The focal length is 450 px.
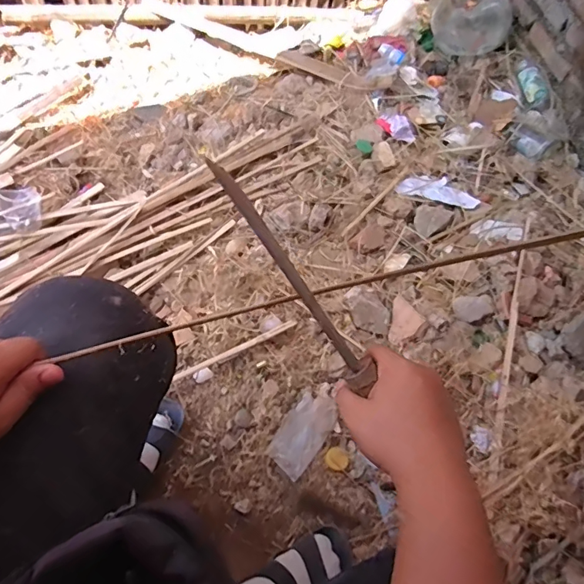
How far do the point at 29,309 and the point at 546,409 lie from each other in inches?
29.96

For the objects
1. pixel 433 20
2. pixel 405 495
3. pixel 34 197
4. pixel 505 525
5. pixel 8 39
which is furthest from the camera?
pixel 433 20

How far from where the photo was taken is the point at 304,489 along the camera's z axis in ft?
2.498

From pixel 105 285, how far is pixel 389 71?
1035 mm

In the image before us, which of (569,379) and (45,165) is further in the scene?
(45,165)

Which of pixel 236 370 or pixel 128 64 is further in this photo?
pixel 128 64

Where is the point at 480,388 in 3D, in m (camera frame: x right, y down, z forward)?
(0.342, 0.175, 0.820)

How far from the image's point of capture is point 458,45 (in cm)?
131.7

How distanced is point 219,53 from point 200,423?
1.018m

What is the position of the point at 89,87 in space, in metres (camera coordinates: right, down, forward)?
(-0.523, -0.527, 1.164)

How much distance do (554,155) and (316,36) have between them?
738 millimetres

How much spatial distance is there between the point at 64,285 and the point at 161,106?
85.2cm

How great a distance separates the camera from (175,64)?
4.044ft

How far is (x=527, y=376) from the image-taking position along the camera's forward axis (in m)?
0.828

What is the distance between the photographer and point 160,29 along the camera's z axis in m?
1.254

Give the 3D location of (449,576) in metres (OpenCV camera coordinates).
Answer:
(0.098, 0.177, 0.281)

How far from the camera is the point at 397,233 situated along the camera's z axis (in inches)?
38.60

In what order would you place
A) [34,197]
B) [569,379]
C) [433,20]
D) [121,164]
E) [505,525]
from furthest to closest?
1. [433,20]
2. [121,164]
3. [34,197]
4. [569,379]
5. [505,525]

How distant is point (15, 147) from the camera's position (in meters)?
1.020

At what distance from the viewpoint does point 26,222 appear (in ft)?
3.059

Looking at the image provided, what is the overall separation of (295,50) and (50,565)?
1342 millimetres

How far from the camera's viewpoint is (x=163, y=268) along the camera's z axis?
3.030 feet

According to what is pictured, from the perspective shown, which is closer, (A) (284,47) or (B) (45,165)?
(B) (45,165)
